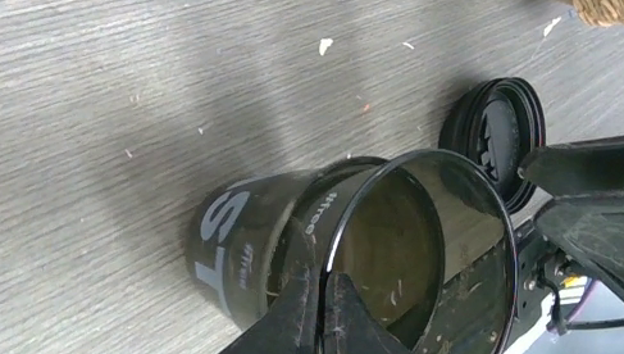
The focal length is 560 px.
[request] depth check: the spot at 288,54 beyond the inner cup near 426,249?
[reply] yes
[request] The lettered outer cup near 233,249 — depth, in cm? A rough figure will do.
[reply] ~21 centimeters
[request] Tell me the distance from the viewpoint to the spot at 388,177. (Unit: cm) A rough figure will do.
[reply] ~19 centimeters
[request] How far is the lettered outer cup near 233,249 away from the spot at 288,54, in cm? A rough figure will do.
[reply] ~11 centimeters
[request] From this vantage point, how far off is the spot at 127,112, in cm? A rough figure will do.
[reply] ~23 centimeters
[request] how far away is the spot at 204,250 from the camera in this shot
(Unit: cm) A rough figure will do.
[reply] ~24 centimeters
